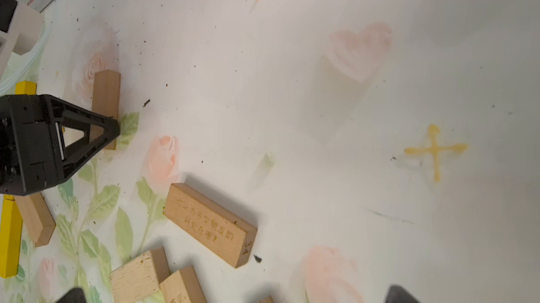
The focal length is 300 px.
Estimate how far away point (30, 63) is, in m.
0.455
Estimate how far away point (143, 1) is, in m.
0.312
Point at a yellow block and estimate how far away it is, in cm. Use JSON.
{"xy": [10, 223], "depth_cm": 40.0}
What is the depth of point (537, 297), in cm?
13.0
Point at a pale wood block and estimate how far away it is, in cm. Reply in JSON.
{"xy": [198, 216], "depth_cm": 22.1}
